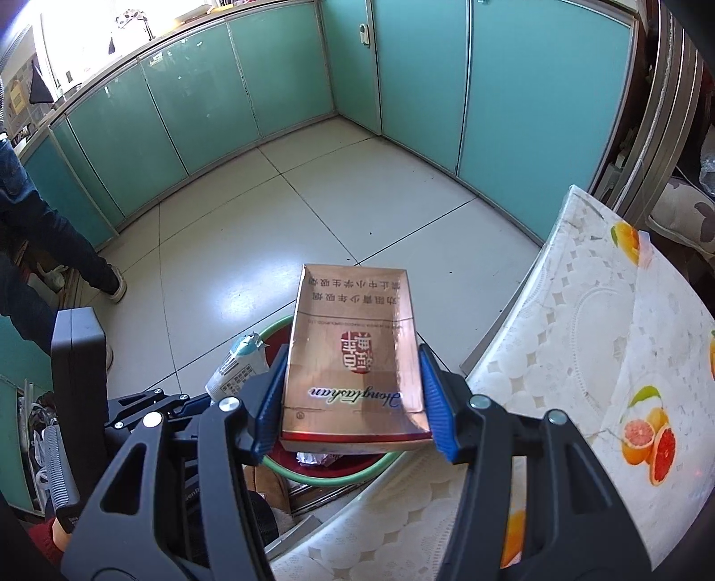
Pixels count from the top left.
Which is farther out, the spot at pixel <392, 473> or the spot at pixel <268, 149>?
The spot at pixel <268, 149>.

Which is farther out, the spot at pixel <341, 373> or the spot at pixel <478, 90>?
The spot at pixel <478, 90>.

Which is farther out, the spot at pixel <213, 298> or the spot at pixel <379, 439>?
The spot at pixel <213, 298>.

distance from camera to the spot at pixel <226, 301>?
27.8in.

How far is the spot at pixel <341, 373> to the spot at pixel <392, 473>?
2.0in.

